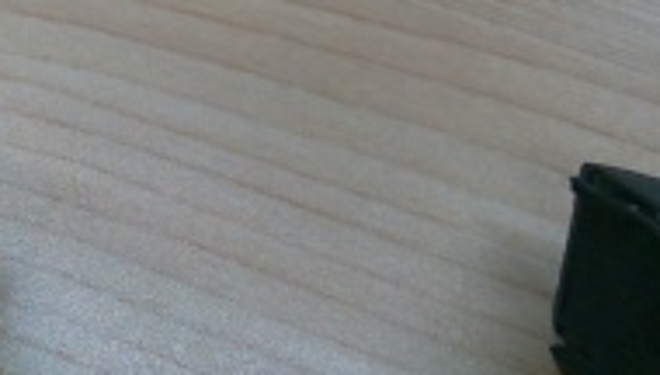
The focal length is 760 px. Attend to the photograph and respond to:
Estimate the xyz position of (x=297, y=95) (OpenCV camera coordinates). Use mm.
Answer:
(-5, -14, 118)

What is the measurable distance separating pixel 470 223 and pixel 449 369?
2.1 centimetres

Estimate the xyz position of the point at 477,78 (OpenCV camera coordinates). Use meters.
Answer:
(0.023, -0.017, 0.125)

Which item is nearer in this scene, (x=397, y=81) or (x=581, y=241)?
(x=581, y=241)

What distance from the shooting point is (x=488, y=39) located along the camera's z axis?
12.8 centimetres

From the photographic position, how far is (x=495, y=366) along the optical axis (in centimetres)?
10.5

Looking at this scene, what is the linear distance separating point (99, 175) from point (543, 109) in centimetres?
6.9

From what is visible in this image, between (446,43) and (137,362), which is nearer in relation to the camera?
(137,362)

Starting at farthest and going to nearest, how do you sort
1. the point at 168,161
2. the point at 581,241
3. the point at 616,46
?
the point at 616,46, the point at 168,161, the point at 581,241

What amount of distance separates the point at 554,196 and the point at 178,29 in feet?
0.205

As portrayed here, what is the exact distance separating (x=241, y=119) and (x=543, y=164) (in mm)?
45

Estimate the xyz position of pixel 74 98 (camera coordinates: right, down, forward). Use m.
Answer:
(-0.039, -0.014, 0.112)

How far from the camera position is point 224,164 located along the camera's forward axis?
11.1 cm

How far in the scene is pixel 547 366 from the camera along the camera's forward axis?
10.6cm

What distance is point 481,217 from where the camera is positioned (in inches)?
4.49

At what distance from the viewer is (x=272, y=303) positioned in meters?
0.103

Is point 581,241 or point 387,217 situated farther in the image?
point 387,217

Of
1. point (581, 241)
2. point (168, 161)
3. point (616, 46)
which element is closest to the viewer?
point (581, 241)

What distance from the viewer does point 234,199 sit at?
109 millimetres

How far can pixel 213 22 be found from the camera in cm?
12.2

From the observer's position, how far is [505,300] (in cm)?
10.9

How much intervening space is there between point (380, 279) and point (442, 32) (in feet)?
0.147
